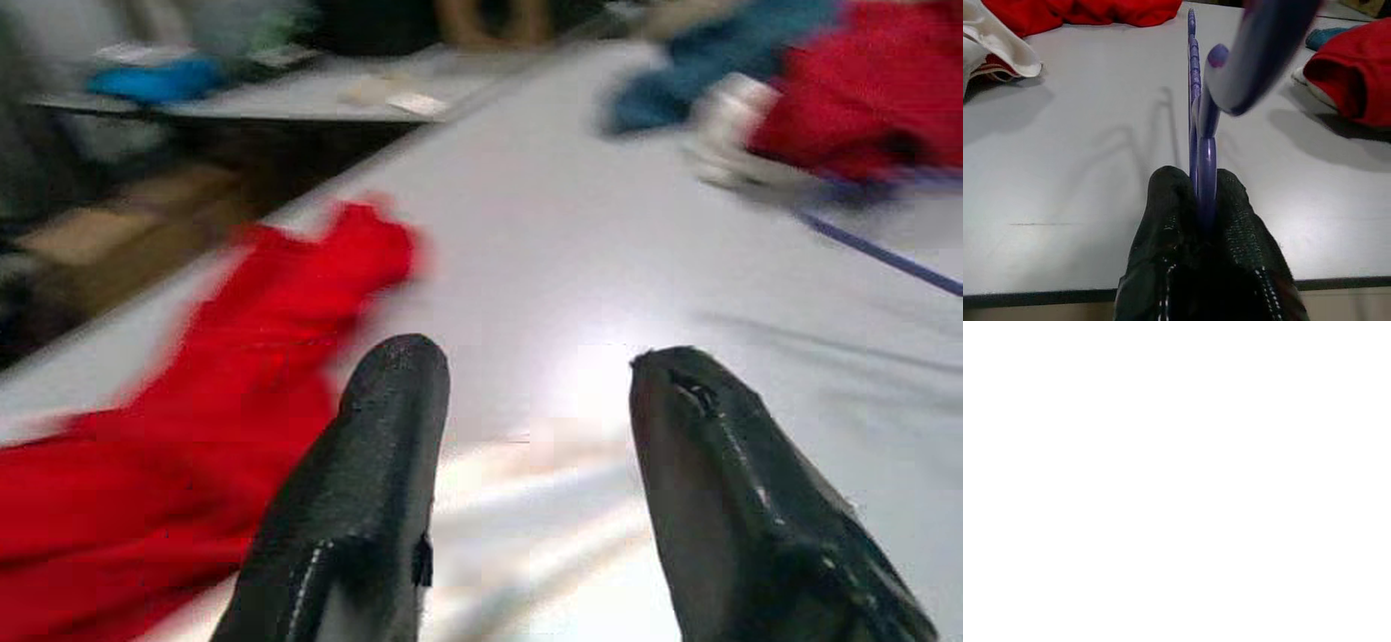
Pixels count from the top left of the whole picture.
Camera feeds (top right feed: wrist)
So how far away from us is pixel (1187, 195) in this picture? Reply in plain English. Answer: Approximately 7.4 cm.
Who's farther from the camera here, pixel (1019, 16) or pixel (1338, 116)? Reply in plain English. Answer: Pixel (1019, 16) is deeper.
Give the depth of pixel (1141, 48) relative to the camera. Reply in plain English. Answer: Somewhere near 40.9 cm.
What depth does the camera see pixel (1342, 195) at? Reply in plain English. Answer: Estimated at 22.4 cm.
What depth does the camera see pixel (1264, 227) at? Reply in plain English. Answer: Approximately 6.6 cm.
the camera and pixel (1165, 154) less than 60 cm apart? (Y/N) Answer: Y
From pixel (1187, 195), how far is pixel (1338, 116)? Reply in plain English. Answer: Approximately 32.1 cm.
